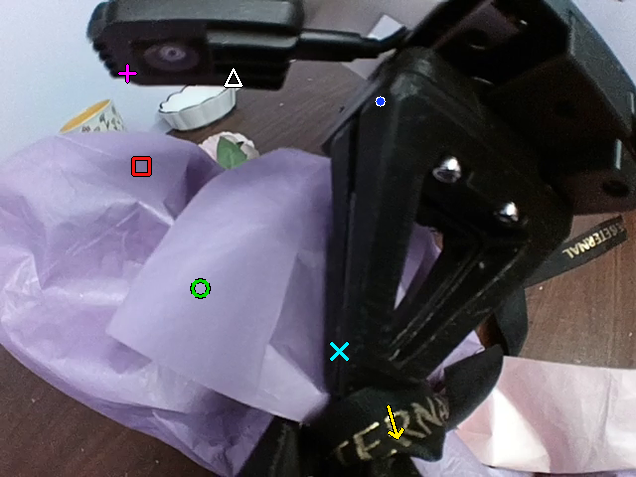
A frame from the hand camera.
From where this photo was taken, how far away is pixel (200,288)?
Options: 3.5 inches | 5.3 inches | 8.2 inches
3.5 inches
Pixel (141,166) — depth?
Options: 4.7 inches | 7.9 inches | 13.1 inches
4.7 inches
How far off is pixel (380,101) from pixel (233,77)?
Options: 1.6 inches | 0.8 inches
1.6 inches
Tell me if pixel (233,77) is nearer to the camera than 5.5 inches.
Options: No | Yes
Yes
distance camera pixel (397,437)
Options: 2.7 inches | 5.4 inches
2.7 inches
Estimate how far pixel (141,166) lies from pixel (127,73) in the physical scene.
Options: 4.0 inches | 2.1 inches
2.1 inches
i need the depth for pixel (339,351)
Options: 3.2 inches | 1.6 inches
3.2 inches
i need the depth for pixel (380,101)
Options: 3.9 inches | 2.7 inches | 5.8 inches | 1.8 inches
2.7 inches
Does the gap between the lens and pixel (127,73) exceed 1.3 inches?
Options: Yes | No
Yes
